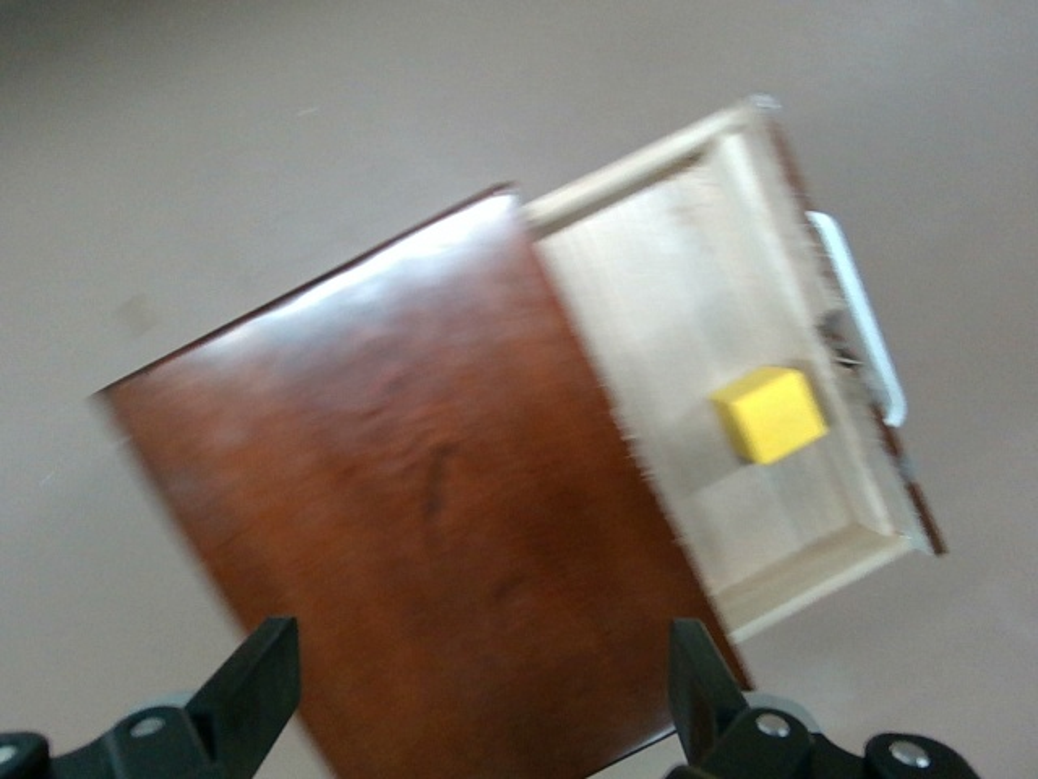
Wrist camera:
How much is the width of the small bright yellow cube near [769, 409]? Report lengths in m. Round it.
Around 0.06m across.
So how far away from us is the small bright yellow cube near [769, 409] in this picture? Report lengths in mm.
Around 419mm.
